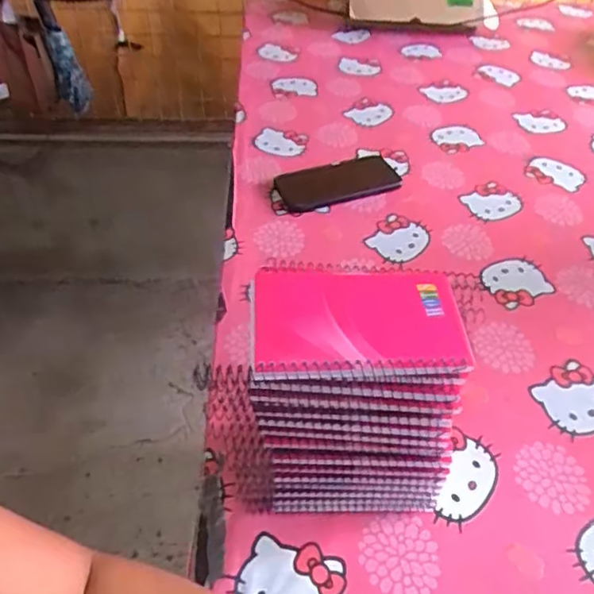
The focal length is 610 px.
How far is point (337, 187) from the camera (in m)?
0.828
